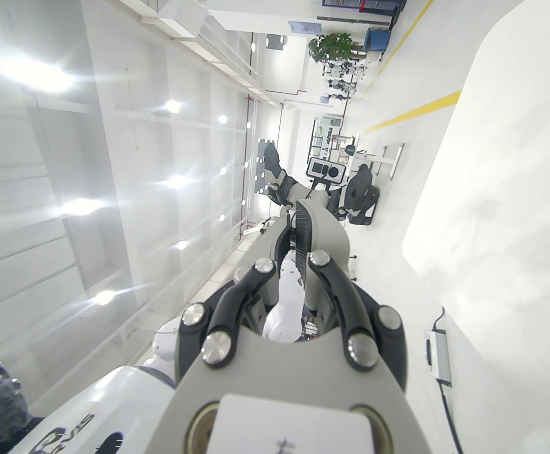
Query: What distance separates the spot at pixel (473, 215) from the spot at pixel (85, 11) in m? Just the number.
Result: 6.36
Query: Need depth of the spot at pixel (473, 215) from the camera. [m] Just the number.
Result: 0.37
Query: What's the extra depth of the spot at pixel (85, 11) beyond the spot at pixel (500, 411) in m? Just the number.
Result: 2.64
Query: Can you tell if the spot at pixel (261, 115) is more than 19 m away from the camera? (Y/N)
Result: N
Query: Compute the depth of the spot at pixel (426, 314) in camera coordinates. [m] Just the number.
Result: 1.45
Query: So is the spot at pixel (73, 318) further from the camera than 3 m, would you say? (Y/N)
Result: Y
